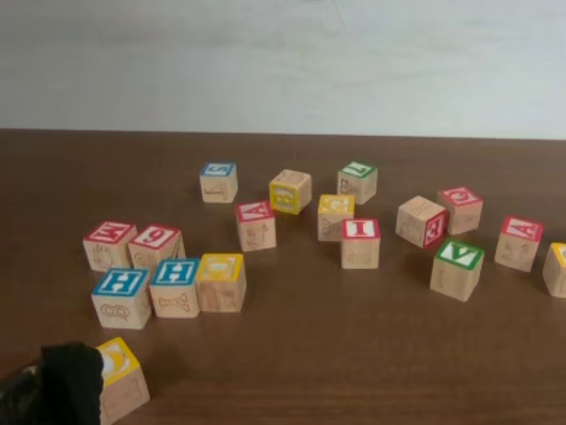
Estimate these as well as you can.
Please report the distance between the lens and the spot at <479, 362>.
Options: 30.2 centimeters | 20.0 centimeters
30.2 centimeters

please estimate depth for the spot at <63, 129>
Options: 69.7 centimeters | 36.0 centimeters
69.7 centimeters

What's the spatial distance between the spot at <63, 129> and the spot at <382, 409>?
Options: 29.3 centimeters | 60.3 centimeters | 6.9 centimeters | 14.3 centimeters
60.3 centimeters

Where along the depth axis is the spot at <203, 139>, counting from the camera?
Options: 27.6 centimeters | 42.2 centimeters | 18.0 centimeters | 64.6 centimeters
64.6 centimeters

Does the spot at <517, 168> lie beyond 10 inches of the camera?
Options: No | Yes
Yes

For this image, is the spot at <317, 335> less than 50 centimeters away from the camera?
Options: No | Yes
Yes

